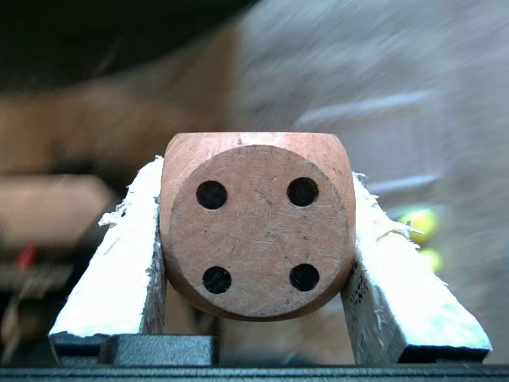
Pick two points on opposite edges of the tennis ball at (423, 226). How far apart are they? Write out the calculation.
Actual size ≈ 6.7 cm
Edge pixels: (414, 211), (430, 237)
Apparent size = √((430 - 414)² + (237 - 211)²) = 31 px
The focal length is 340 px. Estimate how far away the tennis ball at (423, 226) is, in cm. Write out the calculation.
Depth = focal length × actual size / apparent size = 340 × 6.7 / 31 = 73.5 cm
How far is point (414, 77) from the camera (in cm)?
68.1
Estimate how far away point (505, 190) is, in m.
0.701
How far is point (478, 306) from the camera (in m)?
0.733
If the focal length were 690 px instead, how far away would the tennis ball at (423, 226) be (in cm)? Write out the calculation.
Depth = focal length × actual size / apparent size = 690 × 6.7 / 31 = 149.1 cm
